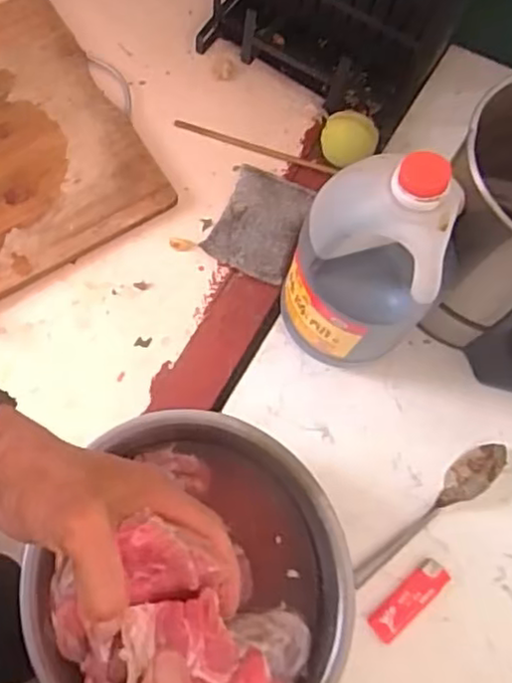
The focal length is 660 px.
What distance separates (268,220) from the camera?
27.75 inches

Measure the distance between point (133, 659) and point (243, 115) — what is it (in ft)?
1.882

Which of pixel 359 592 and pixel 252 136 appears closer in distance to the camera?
pixel 359 592

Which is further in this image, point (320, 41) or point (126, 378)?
point (320, 41)

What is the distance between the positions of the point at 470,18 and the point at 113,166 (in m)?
0.414

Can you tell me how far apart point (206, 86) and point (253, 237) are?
21.3 cm

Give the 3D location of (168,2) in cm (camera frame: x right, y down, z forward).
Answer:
(-11.3, -44.5, 80.0)

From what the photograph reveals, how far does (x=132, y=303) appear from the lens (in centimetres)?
69.0

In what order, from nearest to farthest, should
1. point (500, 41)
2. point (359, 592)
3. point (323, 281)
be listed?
point (323, 281) → point (359, 592) → point (500, 41)

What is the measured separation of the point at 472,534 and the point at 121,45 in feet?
2.114

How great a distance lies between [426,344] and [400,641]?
255 mm

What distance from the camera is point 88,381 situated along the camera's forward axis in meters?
0.664

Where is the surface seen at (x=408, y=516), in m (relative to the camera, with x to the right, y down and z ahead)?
(0.128, 0.145, 0.651)

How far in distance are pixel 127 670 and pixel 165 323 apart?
14.29 inches

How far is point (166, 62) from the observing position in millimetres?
769

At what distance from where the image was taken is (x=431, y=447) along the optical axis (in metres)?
0.665

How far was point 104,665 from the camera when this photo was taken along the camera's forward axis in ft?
1.232

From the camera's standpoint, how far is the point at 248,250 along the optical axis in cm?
69.8

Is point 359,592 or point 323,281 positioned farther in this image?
point 359,592

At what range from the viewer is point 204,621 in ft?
1.250

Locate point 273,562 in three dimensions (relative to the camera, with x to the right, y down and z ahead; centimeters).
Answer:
(0.9, 17.3, 59.8)

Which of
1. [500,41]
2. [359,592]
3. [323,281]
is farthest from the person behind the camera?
[500,41]

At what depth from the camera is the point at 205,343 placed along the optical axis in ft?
2.243
